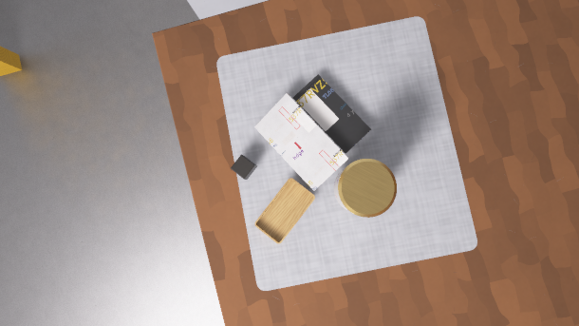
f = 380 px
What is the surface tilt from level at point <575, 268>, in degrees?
0 degrees
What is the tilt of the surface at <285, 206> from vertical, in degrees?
90 degrees
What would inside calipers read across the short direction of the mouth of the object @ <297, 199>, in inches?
1.8 inches
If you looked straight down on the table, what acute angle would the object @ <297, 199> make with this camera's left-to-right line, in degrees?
52 degrees
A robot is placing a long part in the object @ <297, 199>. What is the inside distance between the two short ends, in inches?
3.4 inches
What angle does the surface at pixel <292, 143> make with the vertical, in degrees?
73 degrees
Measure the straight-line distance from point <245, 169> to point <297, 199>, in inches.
3.6 inches
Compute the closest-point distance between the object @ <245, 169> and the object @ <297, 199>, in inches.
2.0 inches
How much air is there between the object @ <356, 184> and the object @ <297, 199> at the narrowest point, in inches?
1.2 inches
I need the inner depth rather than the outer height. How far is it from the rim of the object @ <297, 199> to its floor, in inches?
0.3 inches
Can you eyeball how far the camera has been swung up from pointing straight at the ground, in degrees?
6 degrees
